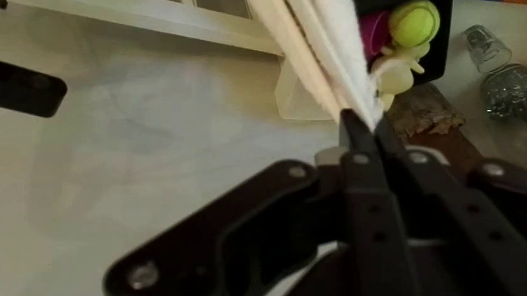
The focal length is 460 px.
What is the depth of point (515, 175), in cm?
11.8
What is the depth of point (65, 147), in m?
0.614
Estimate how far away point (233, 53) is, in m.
0.829
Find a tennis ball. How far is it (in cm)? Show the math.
Pixel: (415, 21)
Opposite edges: (390, 32), (438, 14)
Size in the image = √((438 - 390)² + (32 - 14)²) = 51 px
Physical size ≈ 5.9 cm
Depth = focal length · physical size / size in the image = 460 · 5.9 / 51 = 53.2 cm
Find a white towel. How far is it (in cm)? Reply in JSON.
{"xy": [335, 80], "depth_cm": 16.7}
